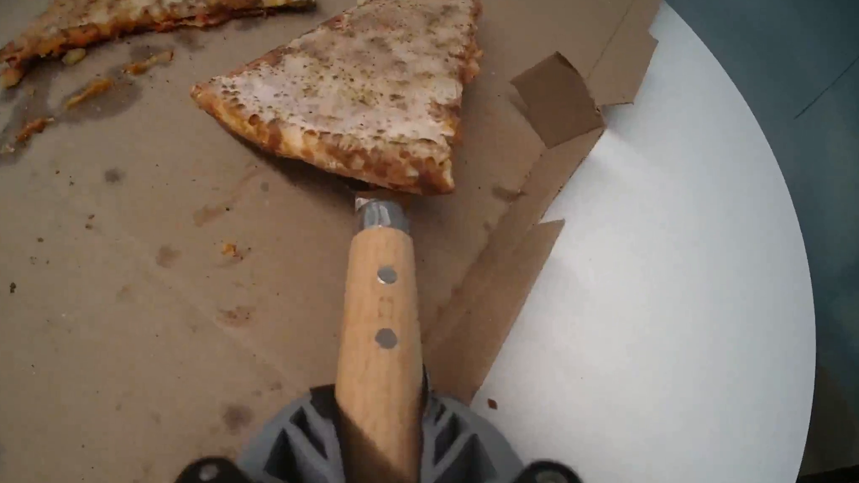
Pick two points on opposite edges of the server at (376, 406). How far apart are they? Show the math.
True span ≈ 2.1 cm
Endpoints: (337, 406), (423, 407)
Apparent span = √((423 - 337)² + (407 - 406)²) = 86 px
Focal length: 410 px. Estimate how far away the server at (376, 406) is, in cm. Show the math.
Depth = focal length · true span / apparent span = 410 · 2.1 / 86 = 10.0 cm
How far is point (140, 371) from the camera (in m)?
0.151
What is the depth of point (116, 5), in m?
0.213
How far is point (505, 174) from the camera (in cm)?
22.6
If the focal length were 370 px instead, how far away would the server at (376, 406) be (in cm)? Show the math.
Depth = focal length · true span / apparent span = 370 · 2.1 / 86 = 9.0 cm
